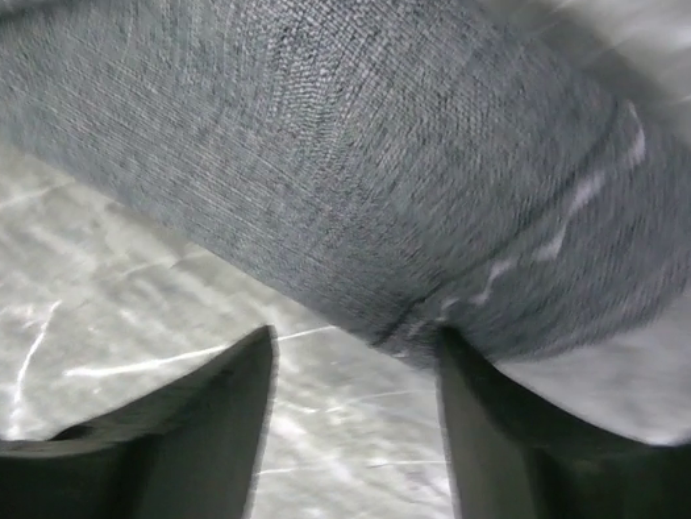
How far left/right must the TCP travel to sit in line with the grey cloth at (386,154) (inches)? 0.3 inches to the right
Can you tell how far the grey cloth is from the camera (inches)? approximately 5.0 inches
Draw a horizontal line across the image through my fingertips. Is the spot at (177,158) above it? yes
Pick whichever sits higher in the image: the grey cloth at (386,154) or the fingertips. the grey cloth at (386,154)
